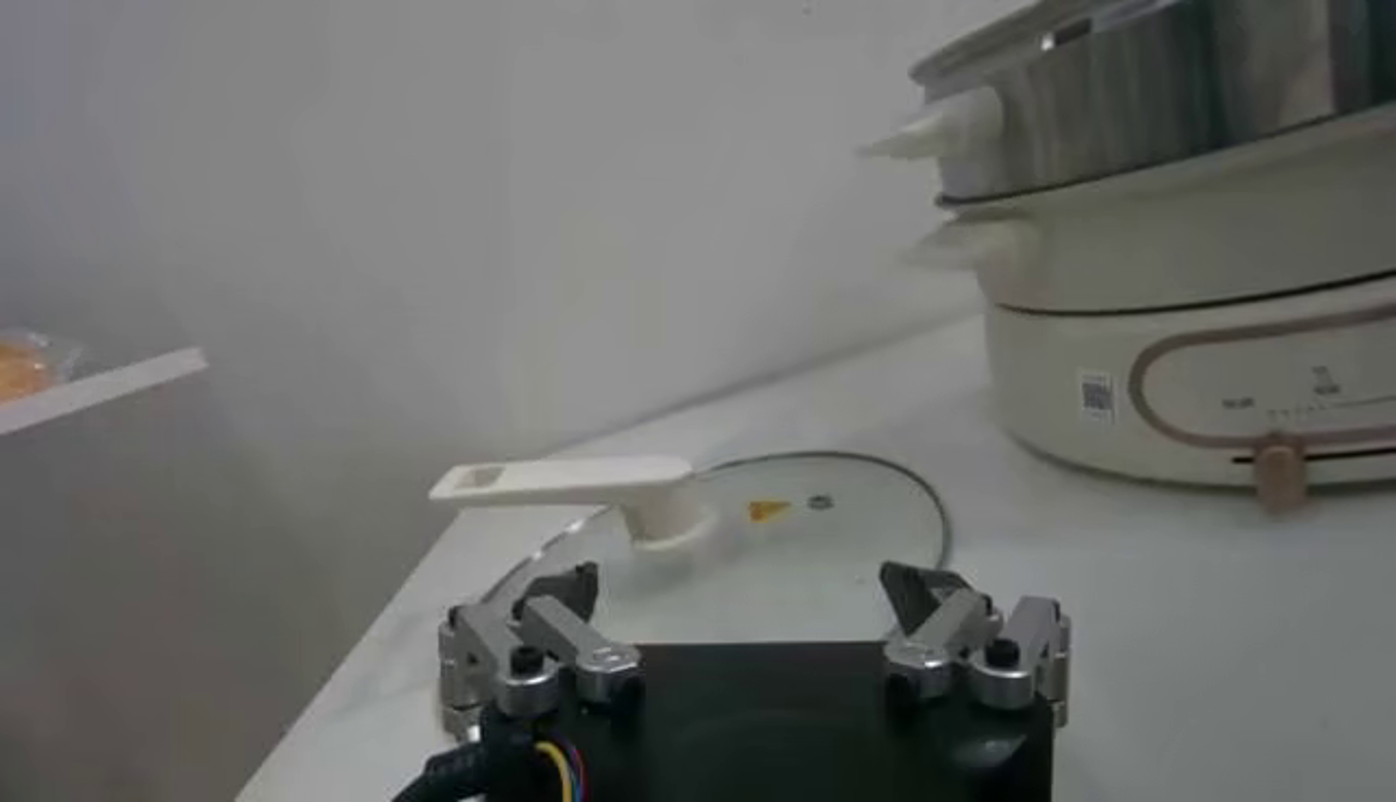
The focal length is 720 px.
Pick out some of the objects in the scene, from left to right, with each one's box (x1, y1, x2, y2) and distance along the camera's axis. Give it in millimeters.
1. white shelf: [0, 349, 207, 436]; 471 mm
2. orange plastic package: [0, 329, 81, 403]; 471 mm
3. glass pot lid: [482, 453, 949, 643]; 398 mm
4. white electric cooker: [868, 0, 1396, 508]; 273 mm

